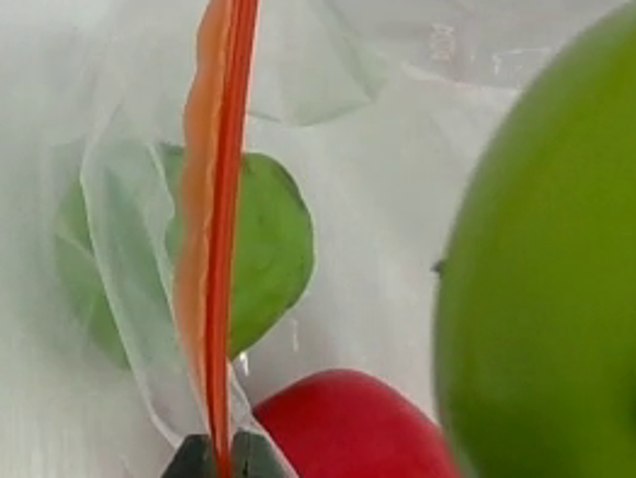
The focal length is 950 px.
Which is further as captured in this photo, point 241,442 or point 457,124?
point 457,124

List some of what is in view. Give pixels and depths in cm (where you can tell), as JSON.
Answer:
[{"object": "zip strip", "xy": [243, 47]}, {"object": "red ball", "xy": [365, 464], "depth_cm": 28.8}]

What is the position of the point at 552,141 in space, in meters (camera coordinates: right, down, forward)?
(0.022, -0.009, 0.093)

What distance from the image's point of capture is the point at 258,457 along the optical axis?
13.2 cm

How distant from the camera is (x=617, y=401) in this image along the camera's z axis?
8.4cm

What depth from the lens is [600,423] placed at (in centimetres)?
8.5

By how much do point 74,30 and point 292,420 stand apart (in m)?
0.16

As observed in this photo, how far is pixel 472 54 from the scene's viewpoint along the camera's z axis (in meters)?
0.44

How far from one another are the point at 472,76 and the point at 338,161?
0.09m

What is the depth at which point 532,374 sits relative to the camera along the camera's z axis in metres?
0.09

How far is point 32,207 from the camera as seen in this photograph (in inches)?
12.11

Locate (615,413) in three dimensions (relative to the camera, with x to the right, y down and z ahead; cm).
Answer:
(2.6, 1.5, 8.4)

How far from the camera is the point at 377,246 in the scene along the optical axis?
0.40 meters

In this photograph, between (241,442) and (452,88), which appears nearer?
(241,442)

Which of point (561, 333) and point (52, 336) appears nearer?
point (561, 333)

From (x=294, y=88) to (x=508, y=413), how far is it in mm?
303

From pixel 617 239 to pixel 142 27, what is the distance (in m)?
0.29

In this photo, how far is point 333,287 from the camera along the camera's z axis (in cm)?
37.7
